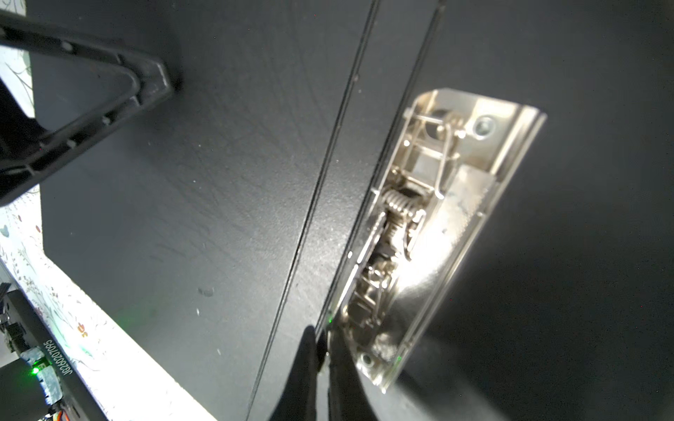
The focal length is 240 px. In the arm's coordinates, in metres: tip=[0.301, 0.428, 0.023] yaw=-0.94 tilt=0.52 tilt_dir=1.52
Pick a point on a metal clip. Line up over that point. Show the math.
Metal clip: at (438, 218)
Spot straight below the gripper: (330, 326)
Gap right in the picture ≈ 0.039 m
Gap up in the picture ≈ 0.048 m
Picture right, in the arm's axes = (cos(yaw), sin(yaw)) = (cos(-0.94), sin(-0.94)) = (0.590, -0.808)
Picture up, in the arm's axes = (-sin(yaw), cos(yaw)) = (0.808, 0.590)
Move = gap right × picture right + gap up × picture up = 0.039 × (0.590, -0.808) + 0.048 × (0.808, 0.590) = (0.062, -0.003) m
New position = tip + move = (0.301, 0.428) + (0.062, -0.003) = (0.363, 0.425) m
Distance to move = √(0.062² + (-0.003)²) = 0.062 m
Lined up already (within 0.02 m)? 0.062 ≥ 0.02, so no
